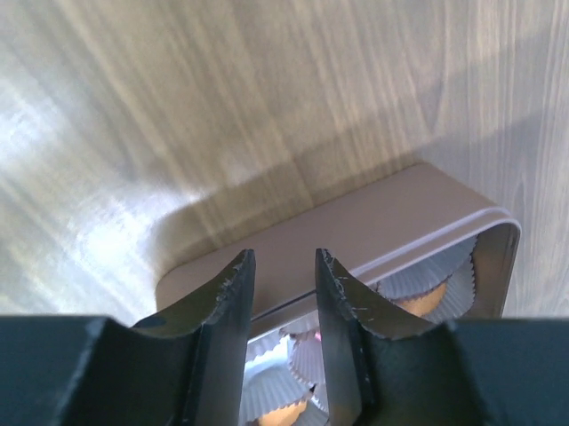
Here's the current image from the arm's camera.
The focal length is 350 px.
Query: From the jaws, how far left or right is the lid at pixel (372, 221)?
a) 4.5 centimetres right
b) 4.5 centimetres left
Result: a)
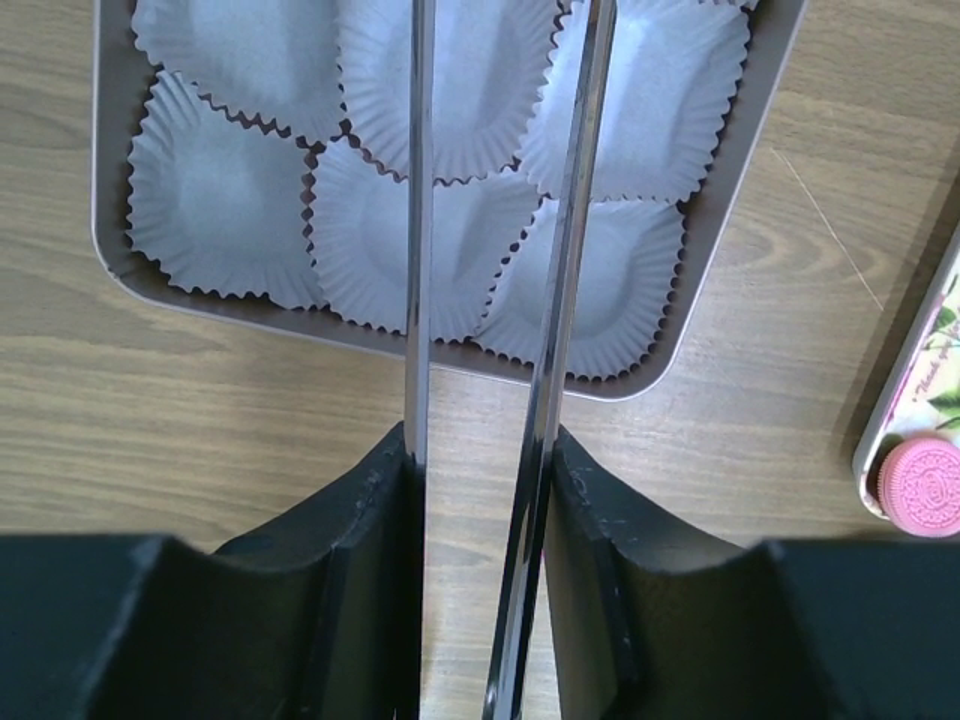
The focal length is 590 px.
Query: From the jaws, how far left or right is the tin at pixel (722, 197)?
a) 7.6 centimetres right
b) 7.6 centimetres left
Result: a)
